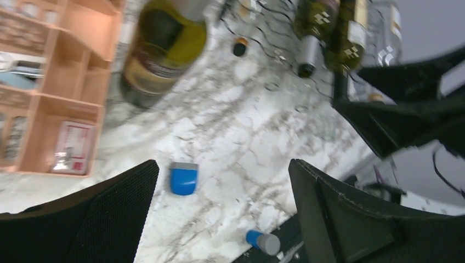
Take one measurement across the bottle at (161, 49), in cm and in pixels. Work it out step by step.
Physical span ≈ 6.4 cm
Opposite edges: (132, 39), (194, 60)
Span in the image = √((194 − 132)² + (60 − 39)²) = 65 px
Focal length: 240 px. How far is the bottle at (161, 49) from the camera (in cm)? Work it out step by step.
Depth = focal length × physical span ÷ span in the image = 240 × 6.4 ÷ 65 = 23.6 cm
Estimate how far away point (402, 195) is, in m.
0.467
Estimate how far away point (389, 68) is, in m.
0.304
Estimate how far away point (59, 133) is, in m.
0.313
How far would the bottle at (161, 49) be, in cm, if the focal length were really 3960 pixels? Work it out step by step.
Depth = focal length × physical span ÷ span in the image = 3960 × 6.4 ÷ 65 = 389.9 cm
